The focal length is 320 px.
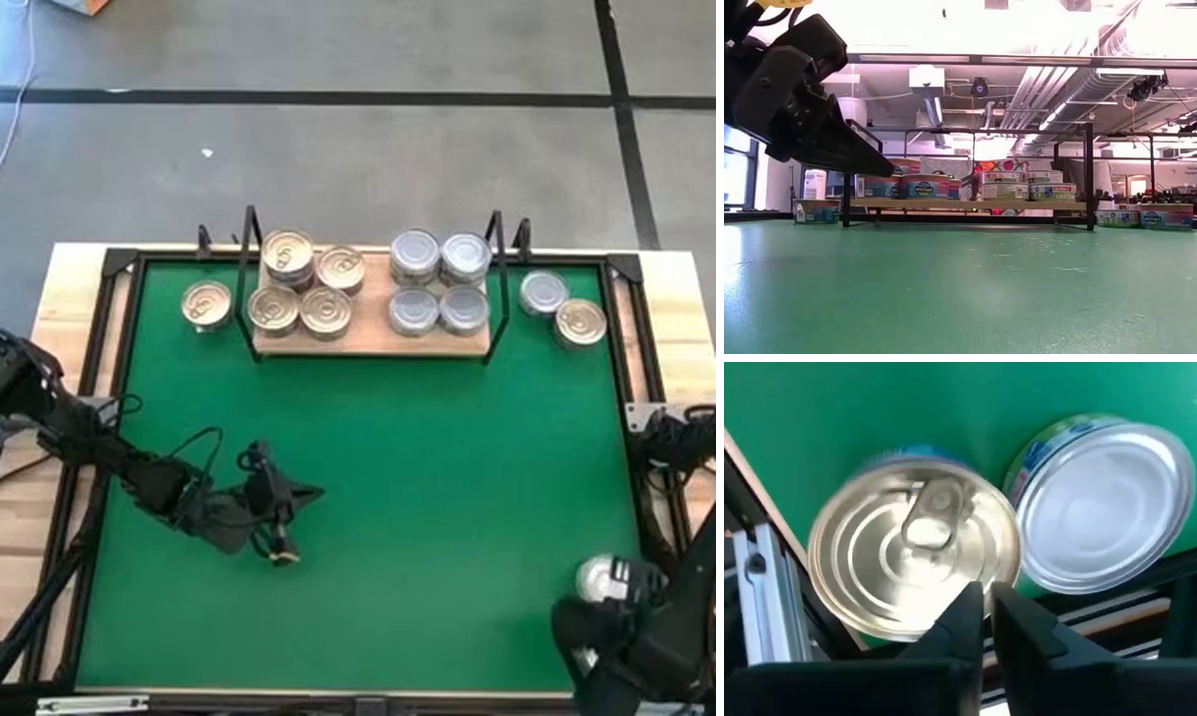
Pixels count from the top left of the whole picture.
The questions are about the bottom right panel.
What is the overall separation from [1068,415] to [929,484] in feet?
0.260

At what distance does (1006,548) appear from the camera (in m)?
0.141

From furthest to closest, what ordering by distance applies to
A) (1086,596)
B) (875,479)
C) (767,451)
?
(1086,596)
(767,451)
(875,479)

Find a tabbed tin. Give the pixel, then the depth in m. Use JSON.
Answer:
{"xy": [915, 554], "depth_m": 0.137}

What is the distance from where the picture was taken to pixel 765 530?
0.158m

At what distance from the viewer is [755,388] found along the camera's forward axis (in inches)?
5.12

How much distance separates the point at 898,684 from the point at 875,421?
13.1 centimetres

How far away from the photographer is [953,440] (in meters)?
0.151

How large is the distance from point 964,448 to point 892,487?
4.8 centimetres

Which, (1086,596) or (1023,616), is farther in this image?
(1086,596)

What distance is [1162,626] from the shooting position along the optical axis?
0.218 metres

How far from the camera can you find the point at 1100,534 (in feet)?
0.517

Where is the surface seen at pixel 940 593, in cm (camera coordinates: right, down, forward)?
(-0.9, 2.5, 14.6)

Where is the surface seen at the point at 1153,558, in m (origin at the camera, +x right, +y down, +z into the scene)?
(0.101, 0.010, 0.166)

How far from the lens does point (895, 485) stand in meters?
0.122

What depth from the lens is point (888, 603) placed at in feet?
0.478

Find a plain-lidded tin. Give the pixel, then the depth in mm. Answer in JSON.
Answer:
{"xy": [1103, 500], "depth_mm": 148}

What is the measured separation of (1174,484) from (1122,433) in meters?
0.042

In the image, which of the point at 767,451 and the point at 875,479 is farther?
the point at 767,451
